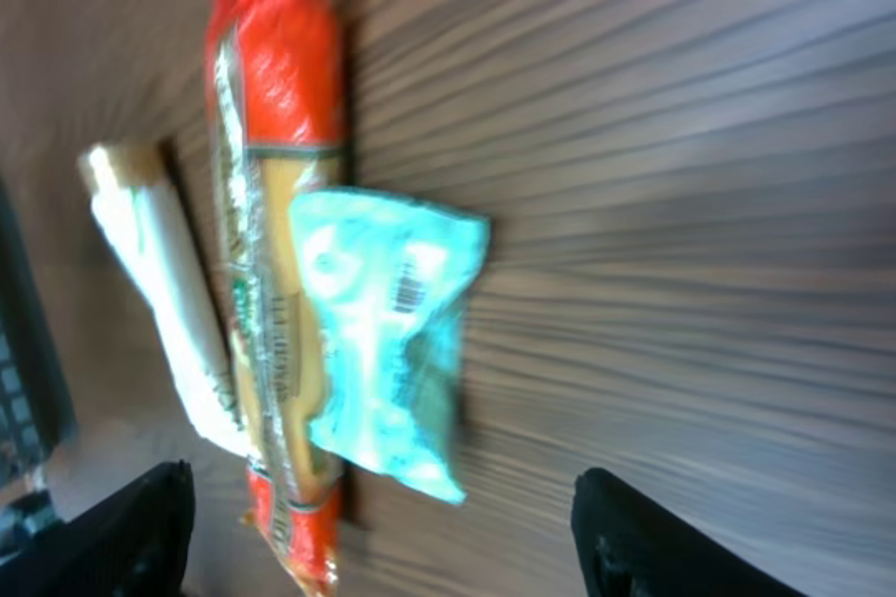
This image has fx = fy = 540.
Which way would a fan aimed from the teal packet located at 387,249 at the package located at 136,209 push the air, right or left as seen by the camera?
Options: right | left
left
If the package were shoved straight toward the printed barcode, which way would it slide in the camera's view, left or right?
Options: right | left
right
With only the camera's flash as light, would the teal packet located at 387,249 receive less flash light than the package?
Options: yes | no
no
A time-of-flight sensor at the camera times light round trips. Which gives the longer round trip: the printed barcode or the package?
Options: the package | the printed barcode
the package
